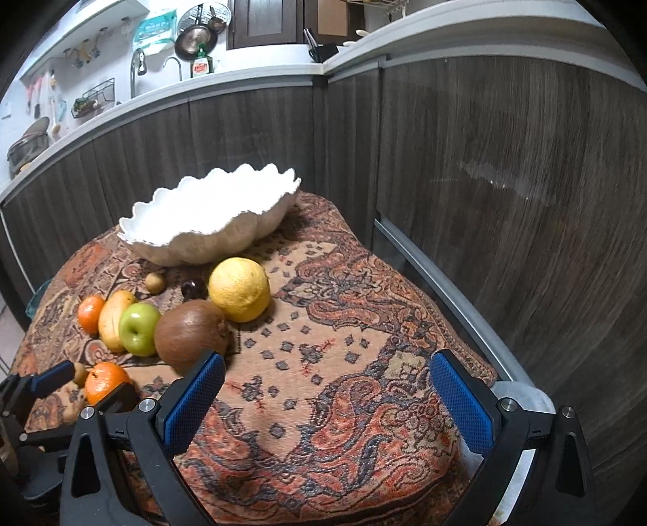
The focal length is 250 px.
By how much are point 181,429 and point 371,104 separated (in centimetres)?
54.3

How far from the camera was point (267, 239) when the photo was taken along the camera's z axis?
333 millimetres

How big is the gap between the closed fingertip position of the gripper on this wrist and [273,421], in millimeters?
69

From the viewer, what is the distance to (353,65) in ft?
1.393

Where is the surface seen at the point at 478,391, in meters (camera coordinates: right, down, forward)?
(0.054, 0.040, 0.070)

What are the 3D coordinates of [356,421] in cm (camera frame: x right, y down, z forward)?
(1.9, 9.2, 14.2)

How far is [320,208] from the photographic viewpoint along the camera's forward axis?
411 millimetres

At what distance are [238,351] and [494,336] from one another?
11.27 inches

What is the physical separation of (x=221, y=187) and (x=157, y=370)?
0.368 meters

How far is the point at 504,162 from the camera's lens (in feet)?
0.619

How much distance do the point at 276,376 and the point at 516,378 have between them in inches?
10.13

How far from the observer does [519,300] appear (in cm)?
20.8

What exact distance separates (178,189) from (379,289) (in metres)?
0.406

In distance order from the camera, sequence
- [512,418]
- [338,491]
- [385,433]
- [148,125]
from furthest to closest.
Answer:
1. [148,125]
2. [385,433]
3. [338,491]
4. [512,418]

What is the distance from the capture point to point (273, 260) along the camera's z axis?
0.956ft

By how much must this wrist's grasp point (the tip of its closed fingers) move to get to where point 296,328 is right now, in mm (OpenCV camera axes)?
(-27, 6, 79)

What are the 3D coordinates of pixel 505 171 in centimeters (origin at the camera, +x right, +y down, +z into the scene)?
(18.4, -11.1, 19.2)

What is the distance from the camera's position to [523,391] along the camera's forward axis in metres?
0.142

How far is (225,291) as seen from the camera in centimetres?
18.5

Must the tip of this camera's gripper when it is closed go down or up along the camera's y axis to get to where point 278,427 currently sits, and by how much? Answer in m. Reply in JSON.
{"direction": "down", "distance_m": 0.060}

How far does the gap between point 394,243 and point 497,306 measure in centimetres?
25.8

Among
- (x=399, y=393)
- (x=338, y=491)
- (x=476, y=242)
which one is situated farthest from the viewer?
(x=476, y=242)

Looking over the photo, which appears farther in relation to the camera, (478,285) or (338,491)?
(478,285)

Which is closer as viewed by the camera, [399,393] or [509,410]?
[509,410]

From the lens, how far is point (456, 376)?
0.267 ft

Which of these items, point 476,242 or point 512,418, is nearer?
point 512,418

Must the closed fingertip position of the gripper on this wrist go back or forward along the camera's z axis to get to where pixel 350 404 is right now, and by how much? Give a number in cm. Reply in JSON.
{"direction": "forward", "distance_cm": 2.3}
